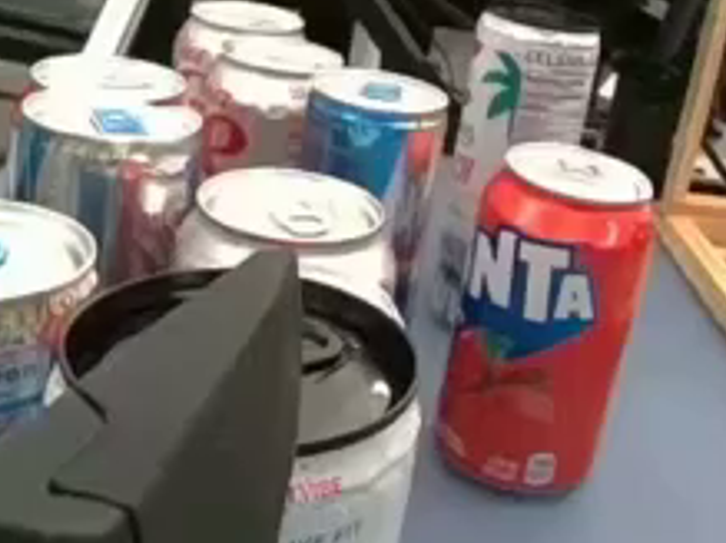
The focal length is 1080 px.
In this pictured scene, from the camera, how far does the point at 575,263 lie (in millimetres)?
348

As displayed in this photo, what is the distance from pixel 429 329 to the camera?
1.695ft

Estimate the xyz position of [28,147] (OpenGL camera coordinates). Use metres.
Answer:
(-0.112, 0.043, -0.382)

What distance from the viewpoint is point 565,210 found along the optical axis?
0.35 meters

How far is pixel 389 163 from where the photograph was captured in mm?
388

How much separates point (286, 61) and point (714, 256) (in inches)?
11.62

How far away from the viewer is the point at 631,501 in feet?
1.36

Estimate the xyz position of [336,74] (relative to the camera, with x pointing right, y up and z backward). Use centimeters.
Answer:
(-0.9, 7.6, -41.5)

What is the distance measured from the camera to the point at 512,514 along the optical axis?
398 millimetres

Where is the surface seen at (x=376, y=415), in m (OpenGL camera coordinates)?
(0.004, -0.028, -0.217)

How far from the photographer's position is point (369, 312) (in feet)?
0.78

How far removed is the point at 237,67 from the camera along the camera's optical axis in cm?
46.4

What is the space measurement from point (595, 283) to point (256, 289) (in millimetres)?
274

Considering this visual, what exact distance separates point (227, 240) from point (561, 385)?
0.14m

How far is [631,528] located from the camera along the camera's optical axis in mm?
400
